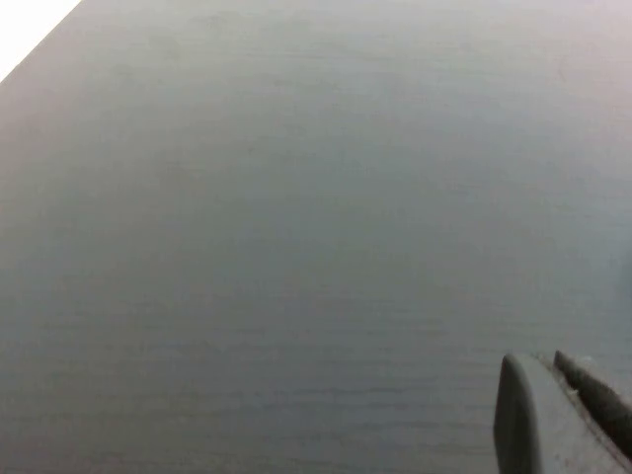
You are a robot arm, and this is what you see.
Q: Depth to the point at <326, 137>, please.
[A] 22.9 cm [B] 43.2 cm
A: A
Q: What's the camera depth reading for the point at <83, 201>?
[A] 42.0 cm [B] 90.3 cm [C] 19.5 cm
A: C
Q: which is nearer, the point at <192, 215> or the point at <492, 313>
[A] the point at <192, 215> [B] the point at <492, 313>
A: B
Q: Estimate the distance from the camera to the point at <9, 87>.
[A] 11.9 cm [B] 25.4 cm [C] 117.0 cm [D] 54.5 cm
A: B
